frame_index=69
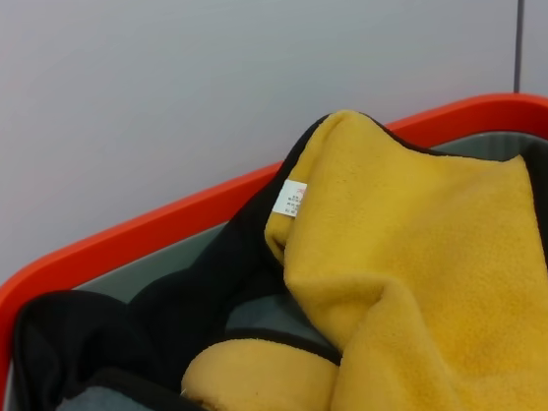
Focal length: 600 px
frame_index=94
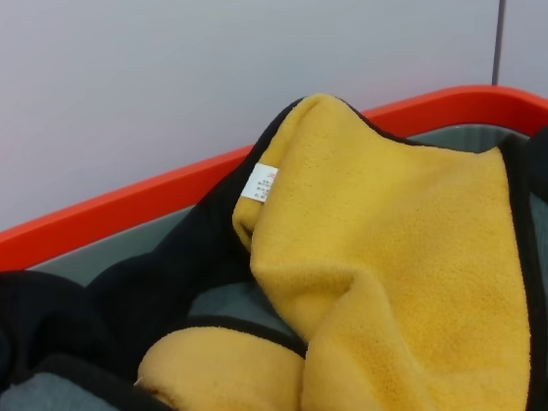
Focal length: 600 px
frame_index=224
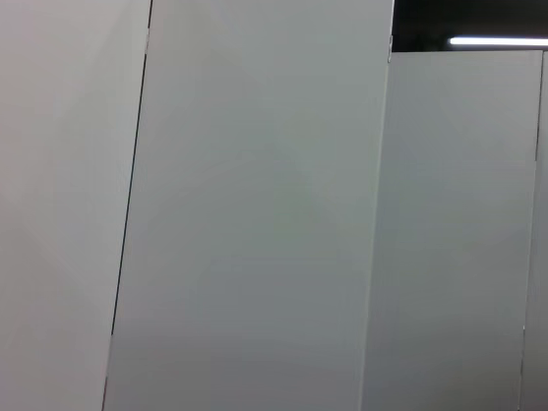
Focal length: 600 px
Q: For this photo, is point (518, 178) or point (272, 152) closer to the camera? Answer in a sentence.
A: Point (272, 152) is closest.
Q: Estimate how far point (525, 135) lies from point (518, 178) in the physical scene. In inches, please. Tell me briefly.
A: About 4.0 inches apart.
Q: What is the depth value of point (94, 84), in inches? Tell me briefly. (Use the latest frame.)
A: Around 31.5 inches.
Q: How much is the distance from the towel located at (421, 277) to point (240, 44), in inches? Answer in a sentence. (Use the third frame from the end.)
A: It's about 7.2 inches.
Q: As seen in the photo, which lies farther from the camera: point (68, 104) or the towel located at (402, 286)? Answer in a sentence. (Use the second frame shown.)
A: Point (68, 104) is further away.
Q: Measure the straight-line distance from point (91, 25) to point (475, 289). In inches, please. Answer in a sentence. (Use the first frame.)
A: My estimate is 9.7 inches.
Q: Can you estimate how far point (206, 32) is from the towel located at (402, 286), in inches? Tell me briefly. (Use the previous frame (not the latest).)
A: Somewhere around 7.6 inches.
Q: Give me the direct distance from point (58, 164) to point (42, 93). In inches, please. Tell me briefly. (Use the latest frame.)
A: Straight line: 3.6 inches.
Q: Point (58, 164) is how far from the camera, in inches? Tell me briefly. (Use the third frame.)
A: Roughly 29.2 inches from the viewpoint.
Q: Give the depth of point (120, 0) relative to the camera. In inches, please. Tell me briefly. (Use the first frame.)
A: 13.3 inches from the camera.
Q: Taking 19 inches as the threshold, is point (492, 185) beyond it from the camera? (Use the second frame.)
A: No
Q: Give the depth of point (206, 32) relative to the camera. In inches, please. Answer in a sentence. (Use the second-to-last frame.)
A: Point (206, 32) sits about 14.1 inches away.
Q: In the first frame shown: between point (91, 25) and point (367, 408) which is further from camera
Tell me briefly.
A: Looks like point (91, 25).
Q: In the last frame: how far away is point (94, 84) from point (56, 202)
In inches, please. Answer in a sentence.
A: The distance is about 6.6 inches.
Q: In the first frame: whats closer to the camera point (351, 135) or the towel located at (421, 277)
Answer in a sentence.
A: The nearer one is the towel located at (421, 277).
